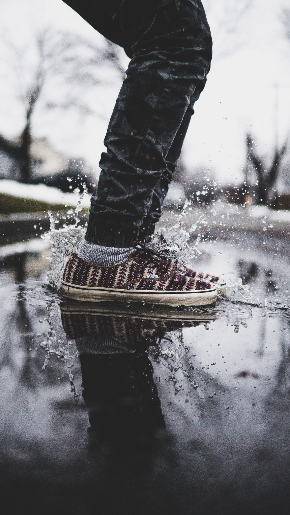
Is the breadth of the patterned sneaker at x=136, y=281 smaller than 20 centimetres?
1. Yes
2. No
1.
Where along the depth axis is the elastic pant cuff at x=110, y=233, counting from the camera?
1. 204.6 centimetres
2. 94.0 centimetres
2.
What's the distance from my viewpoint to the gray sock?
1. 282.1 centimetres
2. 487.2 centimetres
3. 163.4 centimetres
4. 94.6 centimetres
4.
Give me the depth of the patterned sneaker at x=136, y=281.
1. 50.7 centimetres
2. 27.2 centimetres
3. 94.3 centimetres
3.
